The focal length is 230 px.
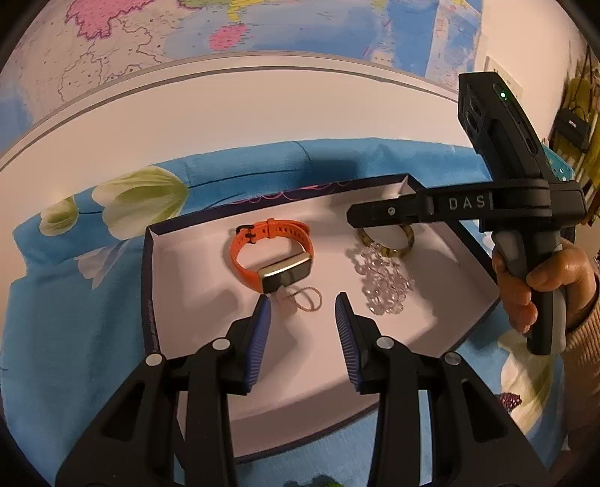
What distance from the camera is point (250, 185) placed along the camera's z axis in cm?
25.4

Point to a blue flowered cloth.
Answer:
(67, 311)

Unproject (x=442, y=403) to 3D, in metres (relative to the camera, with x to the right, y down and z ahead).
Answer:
(0.042, 0.049, 0.047)

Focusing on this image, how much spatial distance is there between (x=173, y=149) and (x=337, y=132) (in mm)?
203

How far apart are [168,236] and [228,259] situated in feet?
0.197

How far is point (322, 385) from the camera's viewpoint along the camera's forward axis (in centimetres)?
12.9

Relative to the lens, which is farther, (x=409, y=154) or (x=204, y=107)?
(x=409, y=154)

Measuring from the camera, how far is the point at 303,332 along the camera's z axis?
153 millimetres

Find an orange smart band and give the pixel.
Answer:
[270,255]

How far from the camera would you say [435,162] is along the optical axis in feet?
1.124

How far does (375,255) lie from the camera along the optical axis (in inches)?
8.02

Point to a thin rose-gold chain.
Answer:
(308, 297)

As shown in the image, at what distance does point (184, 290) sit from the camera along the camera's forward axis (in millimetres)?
162

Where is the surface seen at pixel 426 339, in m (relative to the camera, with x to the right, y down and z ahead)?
(0.099, 0.078, 0.153)

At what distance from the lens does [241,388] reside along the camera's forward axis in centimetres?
6.4

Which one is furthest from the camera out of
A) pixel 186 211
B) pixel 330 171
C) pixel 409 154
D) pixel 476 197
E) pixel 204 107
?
pixel 409 154

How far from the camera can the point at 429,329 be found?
15.9 centimetres

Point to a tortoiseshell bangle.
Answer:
[389, 251]

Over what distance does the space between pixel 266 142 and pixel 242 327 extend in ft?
0.733

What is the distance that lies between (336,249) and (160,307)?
15.6cm

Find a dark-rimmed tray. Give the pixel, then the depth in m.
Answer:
(148, 299), 0.132 m

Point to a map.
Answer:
(187, 33)

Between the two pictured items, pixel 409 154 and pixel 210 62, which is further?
pixel 409 154
